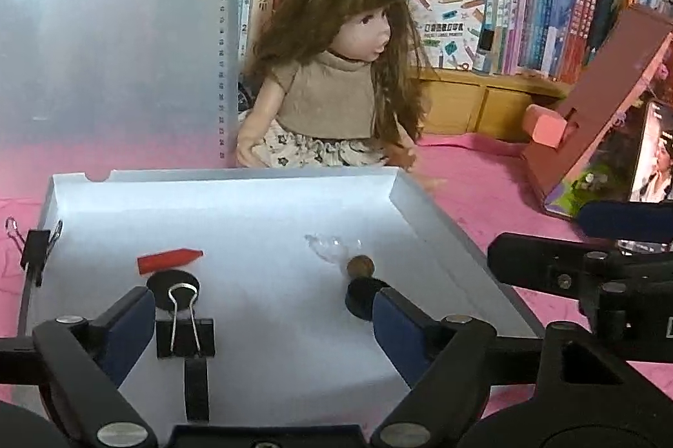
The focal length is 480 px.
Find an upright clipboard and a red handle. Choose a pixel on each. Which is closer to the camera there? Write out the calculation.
Upright clipboard: at (115, 25), depth ≈ 38.8 cm
Red handle: at (170, 262), depth ≈ 31.4 cm
Comparison: 31.4 < 38.8
Closer: red handle
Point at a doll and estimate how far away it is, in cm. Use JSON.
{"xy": [344, 77], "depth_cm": 43.3}
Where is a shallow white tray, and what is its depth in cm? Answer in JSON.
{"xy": [425, 218], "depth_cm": 38.5}
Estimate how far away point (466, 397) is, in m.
0.068
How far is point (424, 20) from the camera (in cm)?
51.7
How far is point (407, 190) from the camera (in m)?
0.411
